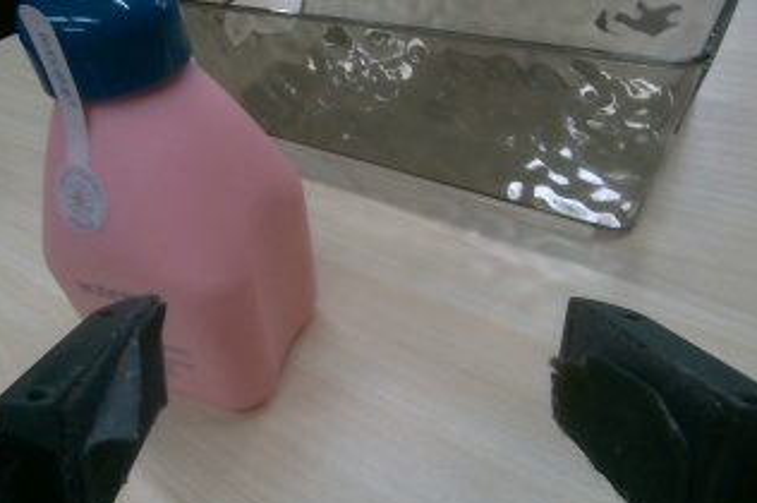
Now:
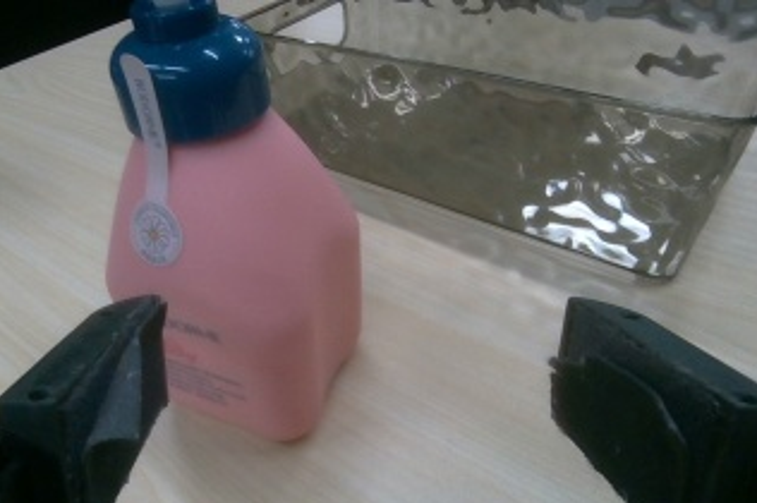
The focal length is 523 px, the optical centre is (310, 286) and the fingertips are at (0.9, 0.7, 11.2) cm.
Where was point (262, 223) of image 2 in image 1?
[190, 182]
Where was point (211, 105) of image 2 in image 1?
[125, 58]
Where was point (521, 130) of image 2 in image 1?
[473, 87]
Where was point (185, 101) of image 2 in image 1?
[97, 55]
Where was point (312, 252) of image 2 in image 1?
[248, 212]
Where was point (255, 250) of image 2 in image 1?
[184, 210]
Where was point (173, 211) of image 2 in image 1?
[96, 174]
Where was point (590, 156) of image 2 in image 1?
[544, 110]
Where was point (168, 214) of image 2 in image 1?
[91, 177]
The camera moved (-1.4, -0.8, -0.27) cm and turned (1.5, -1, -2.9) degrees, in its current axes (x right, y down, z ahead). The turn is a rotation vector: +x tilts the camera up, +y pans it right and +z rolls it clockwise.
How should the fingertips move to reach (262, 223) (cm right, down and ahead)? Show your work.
Same point in image 1: (190, 182)
Lens distortion: small
Without the rotation = (190, 182) rotated by (-1.5, 1, 2.9) degrees = (205, 191)
Disparity in x = 205 − 262 = -57 px
Pixels from centre = 205 − 310 = -105 px
Depth = (focal length × move right − pixels from centre × move ahead) ÷ disparity = (523 × (-1.4) − (-105) × (-0.27)) ÷ (-57) = (-732.2 − 28.35) ÷ (-57) = -760.55 ÷ (-57) = 13.3 cm
Right of the camera = (x − centre x) × depth ÷ focal length = (262 − 310) × 13.3 ÷ 523 = -1.2 cm
Down from the camera = (y − centre y) × depth ÷ focal length = (223 − 286) × 13.3 ÷ 523 = -1.6 cm
From the fingertips = (right, down, depth) − fingertips = (-1.2, -1.6, 13.3) − (0.9, 0.7, 11.2) = (-2.1, -2.3, 2.1) cm
Between the fingers? no
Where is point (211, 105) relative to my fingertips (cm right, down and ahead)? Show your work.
Same point in image 1: (125, 58)
Lens distortion: small
Without the rotation = (125, 58) rotated by (-1.5, 1, 2.9) degrees = (148, 67)
Disparity in x = 148 − 211 = -63 px
Pixels from centre = 148 − 310 = -162 px
Depth = (focal length × move right − pixels from centre × move ahead) ÷ disparity = (523 × (-1.4) − (-162) × (-0.27)) ÷ (-63) = (-732.2 − 43.74) ÷ (-63) = -775.94 ÷ (-63) = 12.3 cm
Right of the camera = (x − centre x) × depth ÷ focal length = (211 − 310) × 12.3 ÷ 523 = -2.3 cm
Down from the camera = (y − centre y) × depth ÷ focal length = (105 − 286) × 12.3 ÷ 523 = -4.3 cm
From the fingertips = (right, down, depth) − fingertips = (-2.3, -4.3, 12.3) − (0.9, 0.7, 11.2) = (-3.2, -5.0, 1.1) cm
Between the fingers? no
